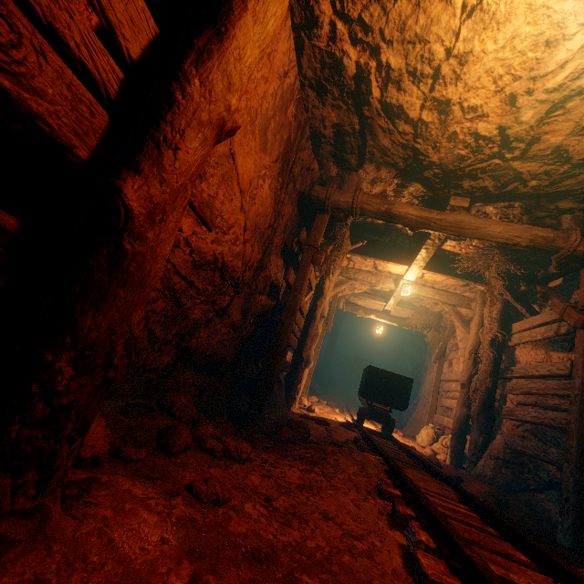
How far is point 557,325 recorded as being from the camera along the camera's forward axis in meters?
5.02

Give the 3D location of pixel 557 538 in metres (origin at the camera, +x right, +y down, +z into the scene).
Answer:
(3.22, 3.00, 3.55)

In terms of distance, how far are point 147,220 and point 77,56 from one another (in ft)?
1.96

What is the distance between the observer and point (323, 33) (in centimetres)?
337

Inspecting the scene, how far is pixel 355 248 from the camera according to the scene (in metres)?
7.49

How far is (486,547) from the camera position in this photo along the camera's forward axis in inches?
74.9

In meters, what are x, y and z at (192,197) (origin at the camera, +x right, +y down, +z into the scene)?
(-0.63, -0.60, 1.86)

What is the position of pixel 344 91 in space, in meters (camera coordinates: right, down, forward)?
(0.71, -2.71, 3.96)

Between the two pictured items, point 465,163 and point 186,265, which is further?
point 465,163

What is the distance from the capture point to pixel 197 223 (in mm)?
2748

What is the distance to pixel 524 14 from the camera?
2.63 metres

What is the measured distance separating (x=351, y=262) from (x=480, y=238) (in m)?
4.69

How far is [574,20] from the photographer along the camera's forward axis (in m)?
2.59

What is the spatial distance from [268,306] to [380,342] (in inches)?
722

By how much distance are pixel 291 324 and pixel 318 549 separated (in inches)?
133

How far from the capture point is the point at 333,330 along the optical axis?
17203 millimetres

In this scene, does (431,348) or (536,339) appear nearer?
(536,339)

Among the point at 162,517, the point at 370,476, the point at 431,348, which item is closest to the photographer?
the point at 162,517

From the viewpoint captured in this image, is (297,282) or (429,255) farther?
(429,255)

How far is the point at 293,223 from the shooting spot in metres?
5.48

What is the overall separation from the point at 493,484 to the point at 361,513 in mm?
4923

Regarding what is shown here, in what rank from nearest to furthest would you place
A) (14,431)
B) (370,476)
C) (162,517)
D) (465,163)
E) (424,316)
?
(14,431) → (162,517) → (370,476) → (465,163) → (424,316)

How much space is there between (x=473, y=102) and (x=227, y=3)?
323 cm
